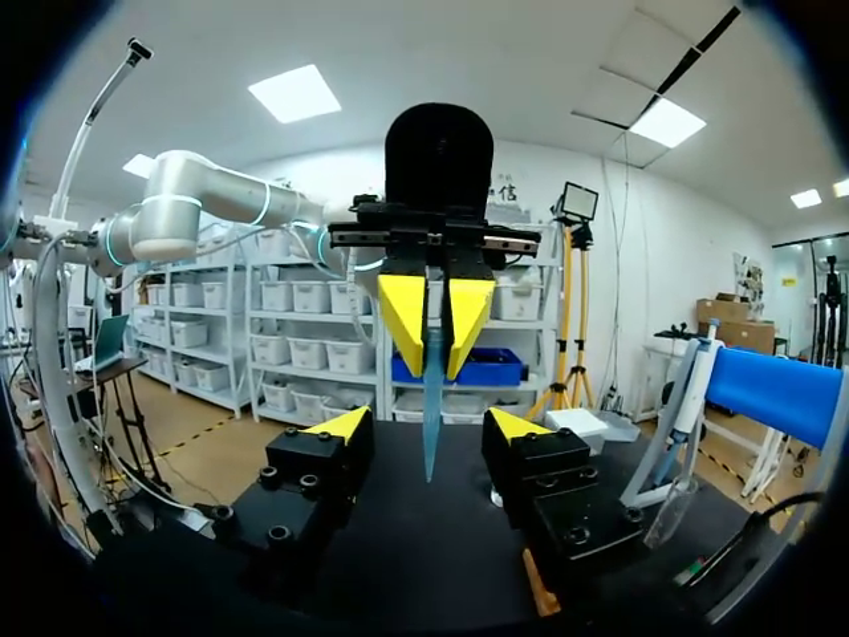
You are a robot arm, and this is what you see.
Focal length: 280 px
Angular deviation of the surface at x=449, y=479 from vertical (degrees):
90
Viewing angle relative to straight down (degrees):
86
